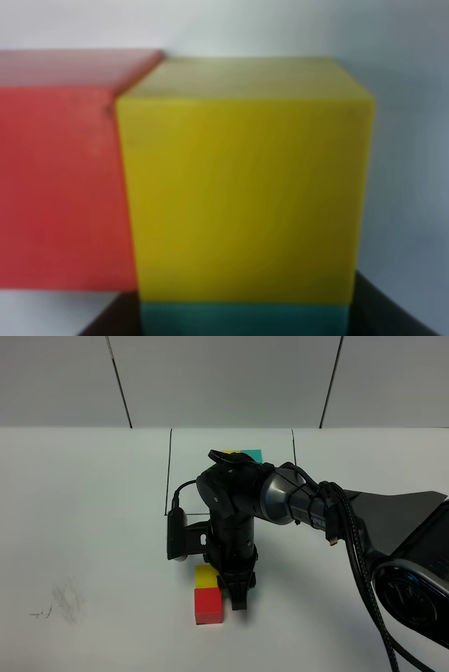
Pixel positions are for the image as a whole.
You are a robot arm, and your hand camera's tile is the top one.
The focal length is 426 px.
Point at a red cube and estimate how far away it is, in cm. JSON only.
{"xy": [64, 182], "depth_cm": 8.0}
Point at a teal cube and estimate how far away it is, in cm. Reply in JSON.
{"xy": [244, 318], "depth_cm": 9.1}
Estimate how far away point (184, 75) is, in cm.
8.8
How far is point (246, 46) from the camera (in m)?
0.103
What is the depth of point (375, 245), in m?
0.122
